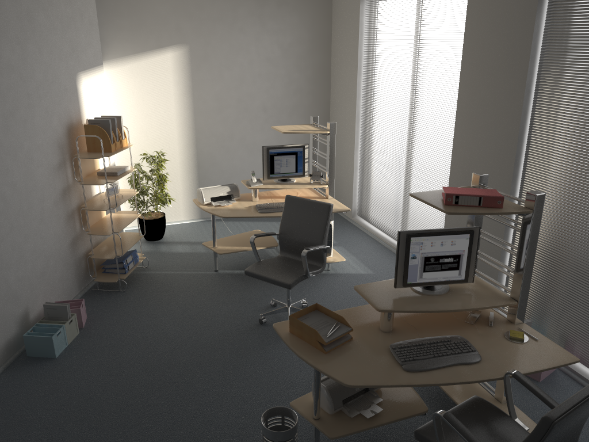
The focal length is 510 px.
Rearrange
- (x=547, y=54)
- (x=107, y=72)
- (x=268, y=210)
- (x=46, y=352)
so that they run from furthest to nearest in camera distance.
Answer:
(x=107, y=72), (x=268, y=210), (x=46, y=352), (x=547, y=54)

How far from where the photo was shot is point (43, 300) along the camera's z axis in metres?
4.45

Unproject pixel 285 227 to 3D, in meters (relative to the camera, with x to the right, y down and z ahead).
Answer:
(-0.09, 0.05, 4.63)

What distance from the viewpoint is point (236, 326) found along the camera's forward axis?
4505mm

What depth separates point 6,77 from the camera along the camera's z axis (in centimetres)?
387

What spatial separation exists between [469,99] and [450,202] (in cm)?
196

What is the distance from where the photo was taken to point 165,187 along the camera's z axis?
6824 millimetres

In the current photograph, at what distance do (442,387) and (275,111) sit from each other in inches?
181

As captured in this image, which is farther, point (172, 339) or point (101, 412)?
point (172, 339)

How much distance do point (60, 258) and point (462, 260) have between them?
355 centimetres

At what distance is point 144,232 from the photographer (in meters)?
6.33

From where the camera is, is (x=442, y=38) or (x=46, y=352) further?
(x=442, y=38)

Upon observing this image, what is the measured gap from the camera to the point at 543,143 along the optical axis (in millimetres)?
3920

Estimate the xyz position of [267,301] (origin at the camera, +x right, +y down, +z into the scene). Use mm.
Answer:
(-264, 781, 4928)

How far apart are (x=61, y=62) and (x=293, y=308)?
3050 millimetres

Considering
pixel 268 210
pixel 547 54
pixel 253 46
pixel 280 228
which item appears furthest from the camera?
pixel 253 46

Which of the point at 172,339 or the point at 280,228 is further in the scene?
the point at 280,228

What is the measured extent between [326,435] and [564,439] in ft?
4.02

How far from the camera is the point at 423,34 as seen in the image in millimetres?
5162

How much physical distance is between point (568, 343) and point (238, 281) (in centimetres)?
306

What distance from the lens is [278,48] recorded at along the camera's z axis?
22.2 ft

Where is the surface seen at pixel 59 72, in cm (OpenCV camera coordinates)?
(-211, -133, 458)

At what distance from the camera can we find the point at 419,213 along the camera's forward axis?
5.64 meters
